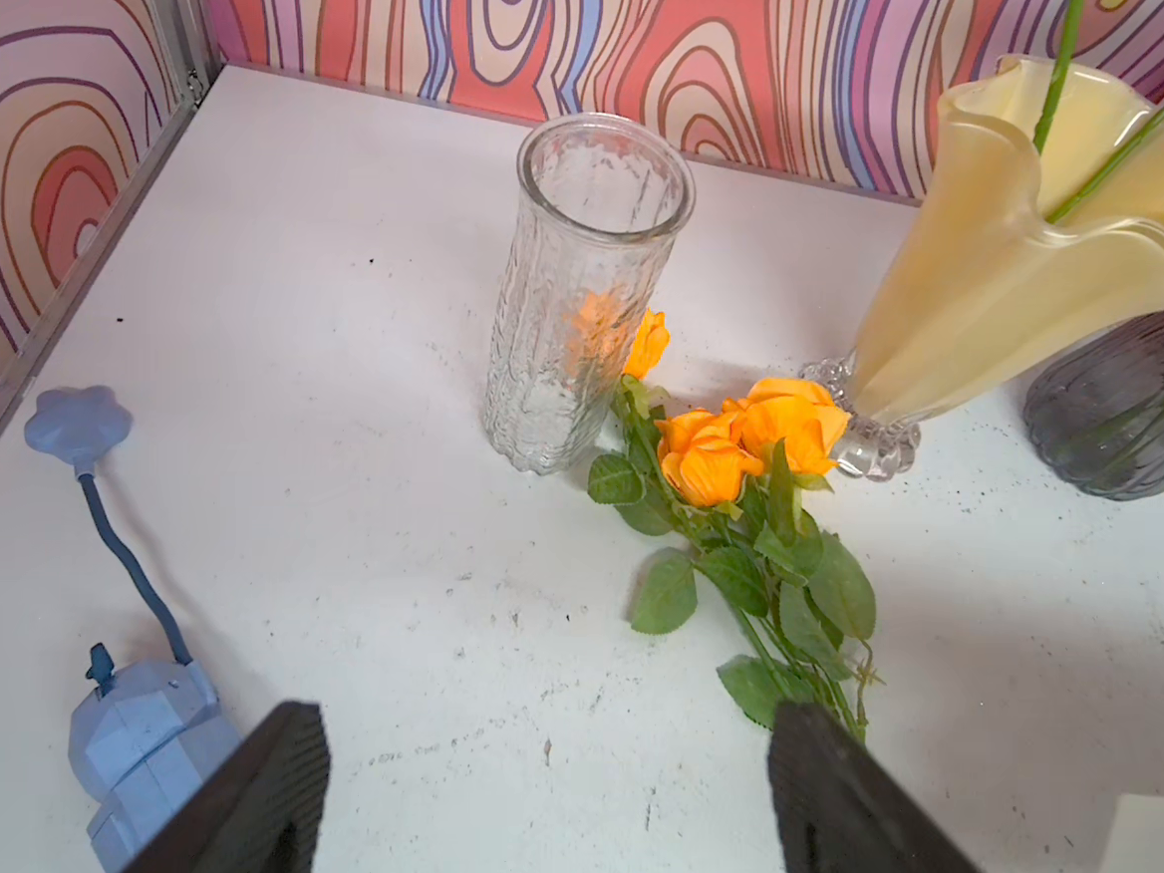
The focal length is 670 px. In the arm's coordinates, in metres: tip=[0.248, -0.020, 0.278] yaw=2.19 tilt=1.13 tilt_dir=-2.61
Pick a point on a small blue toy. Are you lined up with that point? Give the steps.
Small blue toy: pixel (142, 738)
Going straight down, the gripper lands at: (446, 857)
Error right in the picture: about -0.127 m
Error up in the picture: about 0.033 m
Picture right, in the arm's axes = (cos(yaw), sin(yaw)) = (cos(2.19), sin(2.19)) = (-0.580, 0.814)
Picture up, in the arm's axes = (-sin(yaw), cos(yaw)) = (-0.814, -0.580)
Move = error right * picture right + error up * picture up = -0.127 * (-0.580, 0.814) + 0.033 * (-0.814, -0.580) = (0.047, -0.123) m
New position = tip + move = (0.248, -0.020) + (0.047, -0.123) = (0.295, -0.143) m
Length of the move = sqrt(0.047^2 + (-0.123)^2) = 0.132 m
Lined up (within 0.02 m)? 0.132 >= 0.02, so no
